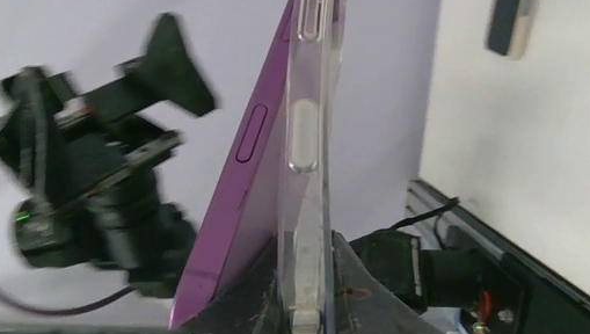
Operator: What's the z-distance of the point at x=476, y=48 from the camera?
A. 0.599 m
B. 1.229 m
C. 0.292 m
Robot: A. 0.599 m
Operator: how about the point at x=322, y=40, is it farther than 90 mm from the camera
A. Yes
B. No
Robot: A. Yes
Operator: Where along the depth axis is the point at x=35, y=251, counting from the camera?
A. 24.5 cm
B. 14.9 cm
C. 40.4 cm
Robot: C. 40.4 cm
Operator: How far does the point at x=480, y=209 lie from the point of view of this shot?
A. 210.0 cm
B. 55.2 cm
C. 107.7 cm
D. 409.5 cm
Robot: B. 55.2 cm
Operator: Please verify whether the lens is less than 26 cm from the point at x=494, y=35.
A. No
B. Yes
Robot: A. No
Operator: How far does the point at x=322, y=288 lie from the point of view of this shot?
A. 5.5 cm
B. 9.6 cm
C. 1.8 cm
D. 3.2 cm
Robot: B. 9.6 cm
